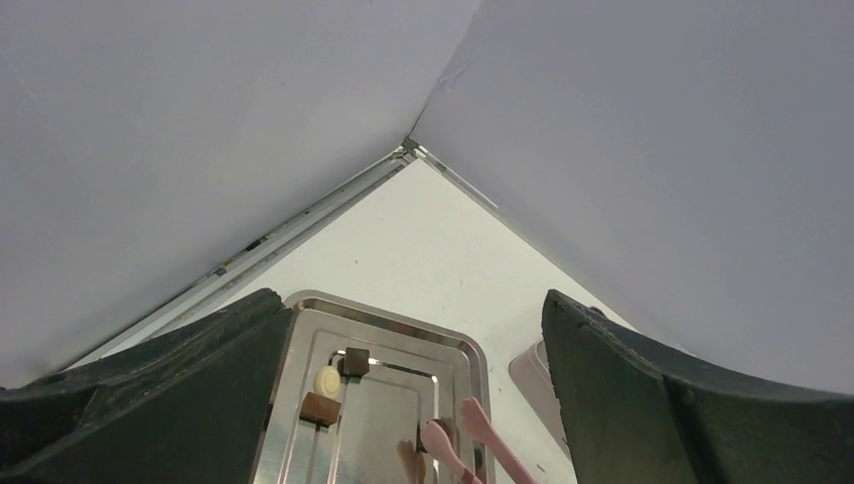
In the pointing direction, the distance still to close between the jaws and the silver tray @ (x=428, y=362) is 144 millimetres.
